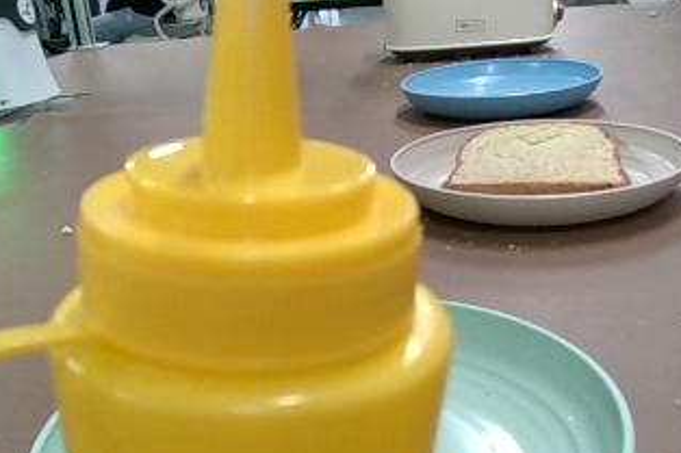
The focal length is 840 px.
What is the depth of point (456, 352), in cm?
34.7
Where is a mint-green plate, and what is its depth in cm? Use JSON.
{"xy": [534, 445], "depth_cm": 29.1}
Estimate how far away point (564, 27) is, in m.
1.347
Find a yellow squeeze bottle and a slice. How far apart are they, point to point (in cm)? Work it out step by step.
Yellow squeeze bottle: at (250, 384), depth ≈ 8.6 cm
Slice: at (549, 157), depth ≈ 57.2 cm
Difference across the image ≈ 19.4 cm
Depth difference = 57.2 - 8.6 = 48.6 cm
Total distance = √(difference across the image² + depth difference²) = √(19.4² + 48.6²) = 52.3 cm
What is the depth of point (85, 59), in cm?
148.6
